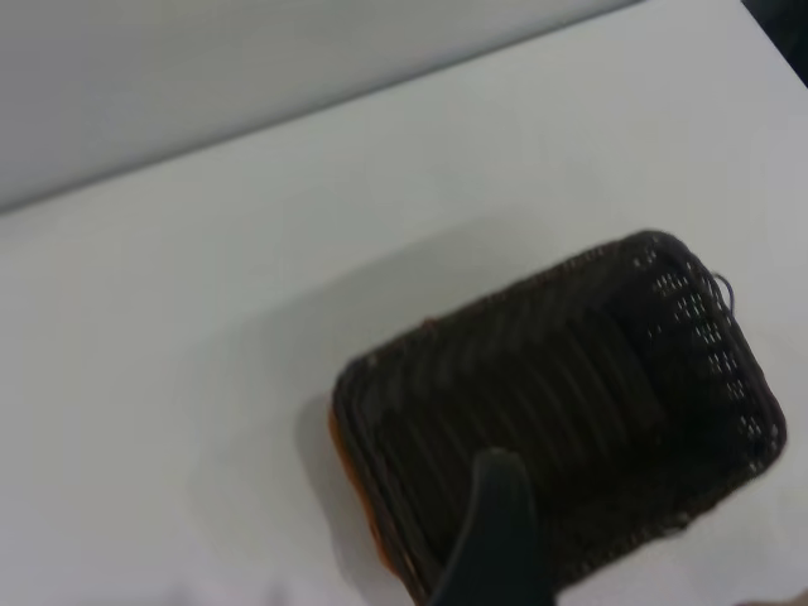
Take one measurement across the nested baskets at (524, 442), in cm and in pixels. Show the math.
Actual size ≈ 30.5 cm
Edges: (368, 511), (747, 345)
Apparent size = √((747 - 368)² + (511 - 345)²) = 414 px
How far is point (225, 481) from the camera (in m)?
0.61
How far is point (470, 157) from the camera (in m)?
0.76
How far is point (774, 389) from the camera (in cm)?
72.4
